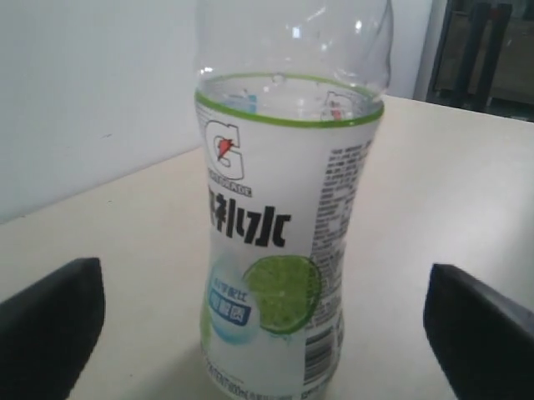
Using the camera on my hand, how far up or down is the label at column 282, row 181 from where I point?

Up by 2.4 cm.

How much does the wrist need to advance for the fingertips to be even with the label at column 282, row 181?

Approx. 2.6 cm.

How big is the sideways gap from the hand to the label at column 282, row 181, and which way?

Right by 0.4 cm.

